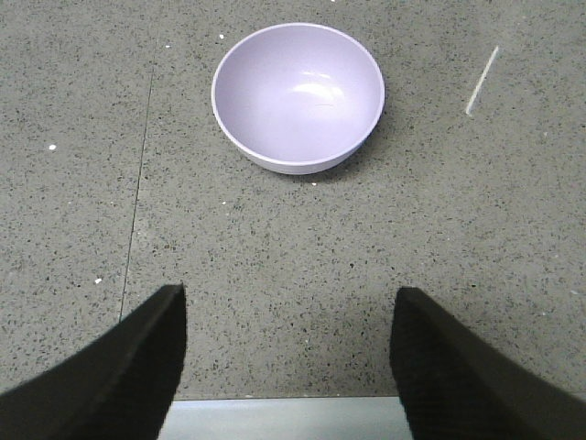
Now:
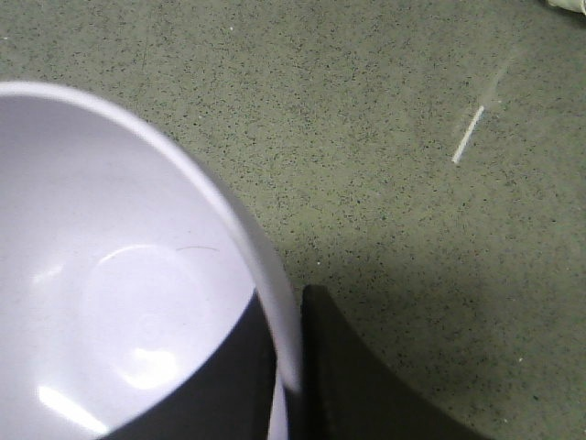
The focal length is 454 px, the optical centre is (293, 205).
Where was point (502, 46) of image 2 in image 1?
out of view
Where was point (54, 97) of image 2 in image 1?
moved
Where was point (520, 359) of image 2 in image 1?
[555, 255]
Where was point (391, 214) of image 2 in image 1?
[419, 123]
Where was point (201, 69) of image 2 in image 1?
out of view
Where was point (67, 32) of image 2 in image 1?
out of view
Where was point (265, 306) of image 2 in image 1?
moved
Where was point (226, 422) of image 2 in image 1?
on the gripper
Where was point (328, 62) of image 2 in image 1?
out of view
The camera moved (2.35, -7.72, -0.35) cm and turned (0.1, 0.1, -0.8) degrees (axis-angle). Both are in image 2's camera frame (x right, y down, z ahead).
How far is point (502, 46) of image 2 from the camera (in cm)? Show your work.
Same point in image 1: out of view, so can't triangulate
Depth ≈ 48.1 cm
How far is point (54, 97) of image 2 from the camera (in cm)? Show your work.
Same point in image 1: it moved, so can't triangulate
Depth ≈ 11.4 cm
